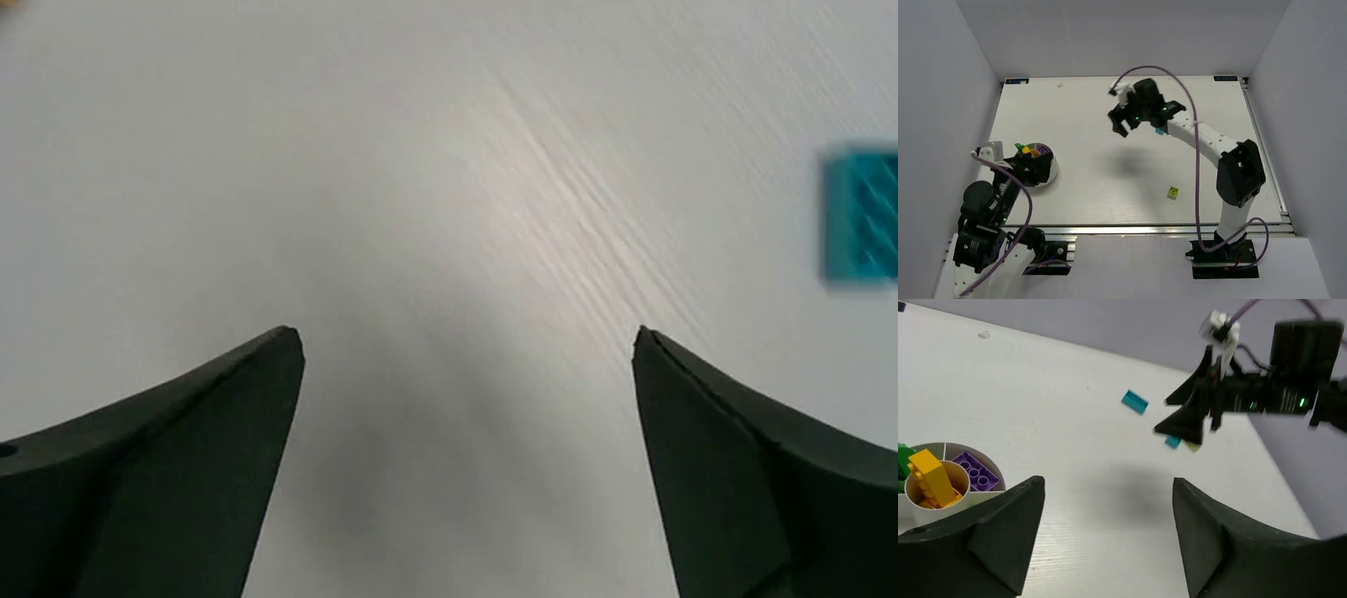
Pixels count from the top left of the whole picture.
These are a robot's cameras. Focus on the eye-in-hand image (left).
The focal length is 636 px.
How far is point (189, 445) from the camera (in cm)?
9.6
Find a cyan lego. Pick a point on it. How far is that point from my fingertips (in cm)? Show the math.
Where the fingertips would meet: pixel (467, 343), depth: about 14.9 cm
Cyan lego: pixel (868, 212), depth: about 29.3 cm
Forward = object depth - fingertip depth = 29.3 - 14.9 = 14.4 cm
Right of the fingertips: about 18.0 cm
Down from the fingertips: about -4.5 cm
Straight-line distance = sqrt(forward^2 + right^2 + down^2) = sqrt(14.4^2 + 18.0^2 + (-4.5)^2) = 23.5 cm
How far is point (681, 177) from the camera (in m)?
0.310
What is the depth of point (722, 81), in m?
0.312
